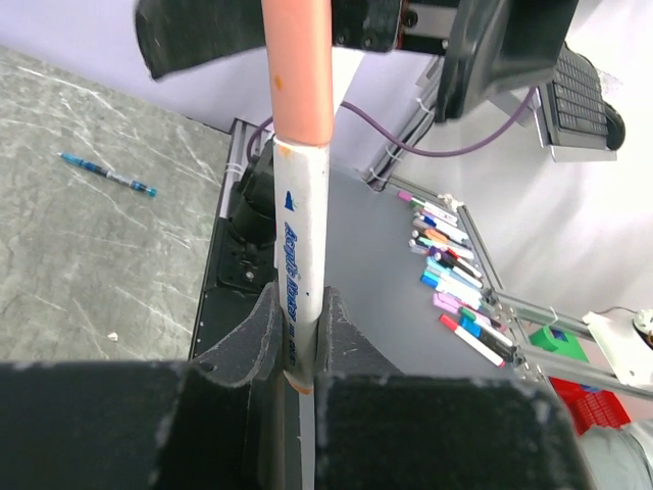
Need depth of pixel [381, 226] from the camera. [inches]
29.0 in.

camera to pixel [599, 227] distance pls
[inches]
45.4 in.

Checking: how far is pixel [543, 198] from pixel [381, 226]? [inches]
23.2 in.

Is pixel [144, 376] less than 3 in from the camera? Return a boolean.
True

Estimate how far from the lens pixel [543, 198] is. [inches]
41.8 in.

Pixel [188, 286] — depth? [inches]
18.0 in.

